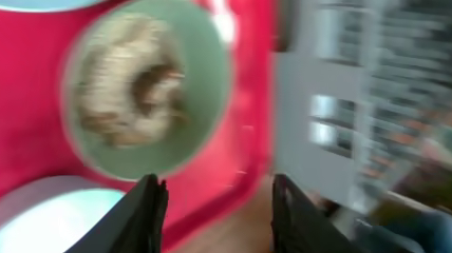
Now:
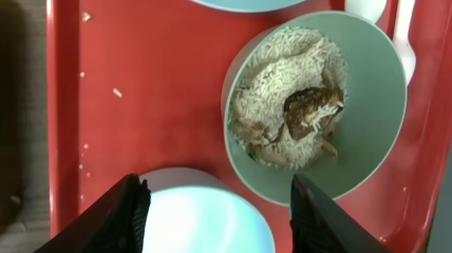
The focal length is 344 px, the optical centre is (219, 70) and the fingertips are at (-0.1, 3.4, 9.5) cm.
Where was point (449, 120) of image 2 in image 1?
[265, 65]
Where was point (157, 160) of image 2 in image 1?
[10, 182]
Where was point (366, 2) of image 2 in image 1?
out of view
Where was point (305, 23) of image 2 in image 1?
[129, 9]
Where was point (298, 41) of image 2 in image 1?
[128, 26]
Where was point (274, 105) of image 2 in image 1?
[121, 93]
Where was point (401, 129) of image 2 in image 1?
[235, 80]
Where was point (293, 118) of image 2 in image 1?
[141, 99]
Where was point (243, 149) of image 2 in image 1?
[100, 141]
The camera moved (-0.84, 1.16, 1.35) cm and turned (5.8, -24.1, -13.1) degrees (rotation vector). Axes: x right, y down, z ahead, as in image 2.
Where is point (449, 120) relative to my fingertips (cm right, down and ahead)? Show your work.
In image 1: (265, 65)
Lens distortion: small, but the shift is too small to rely on once the turn is undone
Depth by eye ≈ 27.7 cm
Right of the camera ≈ 18.8 cm
Down from the camera ≈ 4.1 cm
Offset = (right, down, depth) − fingertips = (18.8, 4.1, 27.7) − (-0.1, 3.4, 9.5) = (18.9, 0.7, 18.2) cm
Is that point where the fingertips would close? no
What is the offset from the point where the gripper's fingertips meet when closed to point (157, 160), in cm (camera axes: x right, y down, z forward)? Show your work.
In image 1: (10, 182)
Lens distortion: small
Without the rotation = (10, 182) rotated by (-5.8, 24.1, 13.1) degrees = (151, 172)
Parallax in y = 172 − 160 = 12 px
Pixels from centre = 172 − 70 = 102 px
Depth = (focal length × move down − pixels from centre × move ahead) ÷ parallax = (344 × 1.16 − 102 × 1.35) ÷ 12 = (399.04 − 137.7) ÷ 12 = 261.34 ÷ 12 = 21.8 cm
Right of the camera = (x − centre x) × depth ÷ focal length = (157 − 219) × 21.8 ÷ 344 = -3.9 cm
Down from the camera = (y − centre y) × depth ÷ focal length = (160 − 70) × 21.8 ÷ 344 = 5.7 cm
Offset = (right, down, depth) − fingertips = (-3.9, 5.7, 21.8) − (-0.1, 3.4, 9.5) = (-3.8, 2.3, 12.3) cm
Is that point where the fingertips would close? no
